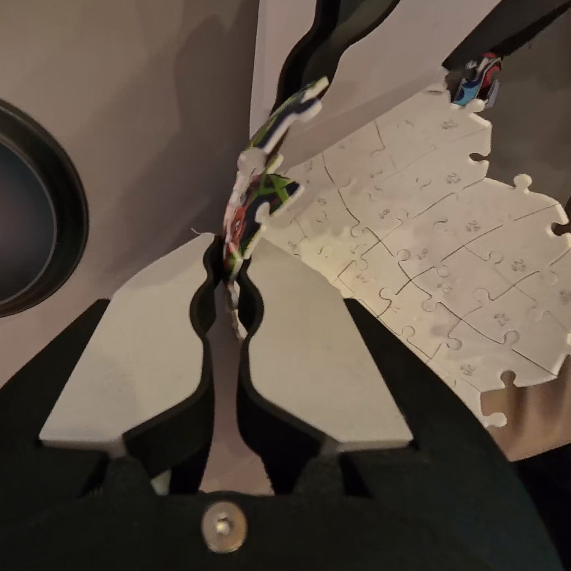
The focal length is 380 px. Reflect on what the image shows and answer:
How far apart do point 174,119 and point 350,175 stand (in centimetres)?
7.6

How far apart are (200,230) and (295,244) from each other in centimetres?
4.4

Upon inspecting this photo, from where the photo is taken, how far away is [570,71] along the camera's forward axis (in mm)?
216

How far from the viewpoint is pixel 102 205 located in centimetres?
14.6

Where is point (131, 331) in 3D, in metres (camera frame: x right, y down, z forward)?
(-0.036, 0.010, 0.081)

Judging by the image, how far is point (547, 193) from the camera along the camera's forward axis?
0.246 meters

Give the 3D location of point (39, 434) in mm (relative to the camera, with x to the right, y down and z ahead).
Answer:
(-42, 25, 59)

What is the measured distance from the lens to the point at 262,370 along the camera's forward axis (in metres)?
0.077

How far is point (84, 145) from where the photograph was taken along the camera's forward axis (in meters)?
0.135

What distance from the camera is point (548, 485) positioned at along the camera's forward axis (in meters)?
1.366

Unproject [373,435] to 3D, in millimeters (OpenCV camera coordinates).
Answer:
(14, 25, 68)

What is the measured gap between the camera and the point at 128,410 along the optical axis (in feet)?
0.214

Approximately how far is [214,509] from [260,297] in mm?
51

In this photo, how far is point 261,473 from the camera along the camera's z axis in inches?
9.79

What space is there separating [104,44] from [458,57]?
11.7 centimetres

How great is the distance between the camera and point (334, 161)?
15.3 cm

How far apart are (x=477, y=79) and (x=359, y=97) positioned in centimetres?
11.6
